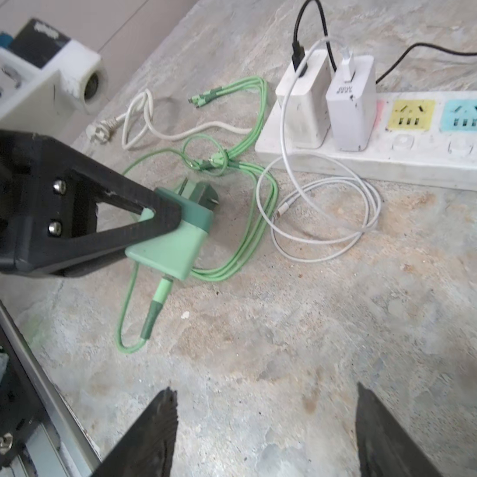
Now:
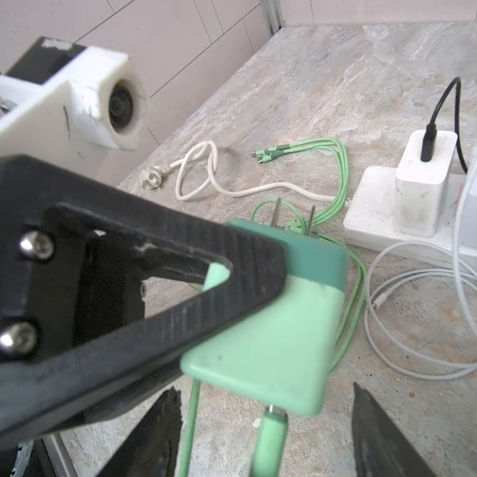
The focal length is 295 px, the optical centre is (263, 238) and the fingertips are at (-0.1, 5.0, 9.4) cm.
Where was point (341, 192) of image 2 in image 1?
[258, 123]
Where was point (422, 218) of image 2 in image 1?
[305, 130]
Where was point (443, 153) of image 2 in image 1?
[313, 68]
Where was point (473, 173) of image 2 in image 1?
[334, 82]
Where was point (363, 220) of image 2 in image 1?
[269, 142]
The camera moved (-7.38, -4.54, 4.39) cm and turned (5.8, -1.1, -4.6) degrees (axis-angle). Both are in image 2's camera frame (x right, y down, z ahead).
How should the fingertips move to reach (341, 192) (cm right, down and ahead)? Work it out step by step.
In image 1: (258, 123)
Lens distortion: small
Corrected for the turn = (258, 123) rotated by (-5.8, 1.1, 4.6) degrees = (271, 156)
Disparity in x = 271 − 341 = -70 px
Pixels from centre = 271 − 263 = 8 px
Depth = (focal length × move right − pixels from centre × move ahead) ÷ disparity = (295 × (-7.38) − 8 × 4.39) ÷ (-70) = (-2177.1 − 35.12) ÷ (-70) = -2212.22 ÷ (-70) = 31.6 cm
Right of the camera ≈ 8.4 cm
Down from the camera ≈ -4.6 cm
Offset = (right, down, depth) − fingertips = (8.4, -4.6, 31.6) − (-0.1, 5.0, 9.4) = (8.5, -9.6, 22.2) cm
Would closing now pinch that exact spot? no
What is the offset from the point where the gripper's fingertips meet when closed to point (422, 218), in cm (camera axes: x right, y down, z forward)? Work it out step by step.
In image 1: (305, 130)
Lens distortion: small
Corrected for the turn = (305, 130) rotated by (-5.8, 1.1, 4.6) degrees = (317, 166)
Disparity in x = 317 − 422 = -105 px
Pixels from centre = 317 − 263 = 54 px
Depth = (focal length × move right − pixels from centre × move ahead) ÷ disparity = (295 × (-7.38) − 54 × 4.39) ÷ (-105) = (-2177.1 − 237.06) ÷ (-105) = -2414.16 ÷ (-105) = 23.0 cm
Right of the camera = (x − centre x) × depth ÷ focal length = (422 − 263) × 23.0 ÷ 295 = 12.4 cm
Down from the camera = (y − centre y) × depth ÷ focal length = (218 − 238) × 23.0 ÷ 295 = -1.6 cm
Offset = (right, down, depth) − fingertips = (12.4, -1.6, 23.0) − (-0.1, 5.0, 9.4) = (12.5, -6.6, 13.6) cm
Would closing now pinch that exact spot? no
